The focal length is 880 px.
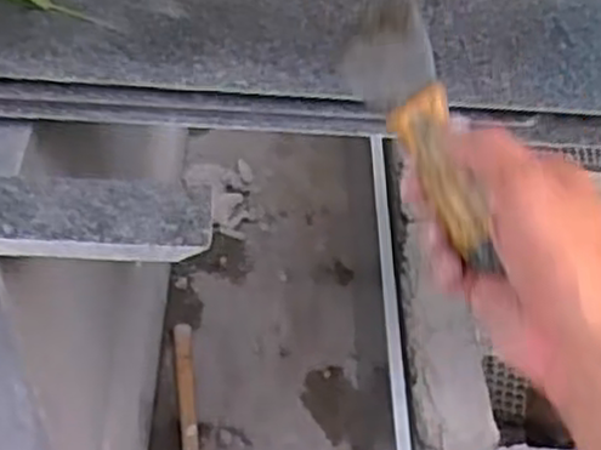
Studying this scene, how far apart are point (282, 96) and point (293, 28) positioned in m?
0.08

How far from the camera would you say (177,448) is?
1.57m

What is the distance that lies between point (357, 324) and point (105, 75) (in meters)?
1.17

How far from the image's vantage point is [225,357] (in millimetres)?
1719

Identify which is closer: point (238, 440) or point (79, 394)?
point (79, 394)

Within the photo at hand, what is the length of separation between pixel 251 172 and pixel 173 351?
20.56 inches

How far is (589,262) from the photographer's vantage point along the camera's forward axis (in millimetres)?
369

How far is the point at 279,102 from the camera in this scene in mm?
720

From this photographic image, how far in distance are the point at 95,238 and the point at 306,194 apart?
4.644ft

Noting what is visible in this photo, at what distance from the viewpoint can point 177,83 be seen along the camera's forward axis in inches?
27.48

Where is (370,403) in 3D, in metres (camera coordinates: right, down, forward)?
(0.134, 0.341, 1.670)

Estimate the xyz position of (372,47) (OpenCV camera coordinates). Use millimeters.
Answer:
(40, -98, 490)

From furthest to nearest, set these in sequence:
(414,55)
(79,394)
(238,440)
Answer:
(238,440) > (79,394) > (414,55)

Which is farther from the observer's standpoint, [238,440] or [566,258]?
[238,440]

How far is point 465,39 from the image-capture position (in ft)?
2.46

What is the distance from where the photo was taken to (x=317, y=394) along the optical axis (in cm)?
167.8

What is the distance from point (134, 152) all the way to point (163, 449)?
0.55 meters

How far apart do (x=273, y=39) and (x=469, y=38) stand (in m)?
0.17

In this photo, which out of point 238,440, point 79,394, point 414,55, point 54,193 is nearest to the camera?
point 414,55

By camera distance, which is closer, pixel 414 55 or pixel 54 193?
pixel 414 55

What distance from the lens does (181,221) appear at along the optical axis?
64.4cm

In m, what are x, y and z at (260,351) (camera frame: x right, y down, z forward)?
(-0.079, 0.249, 1.736)

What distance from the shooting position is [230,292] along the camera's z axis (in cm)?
181.8
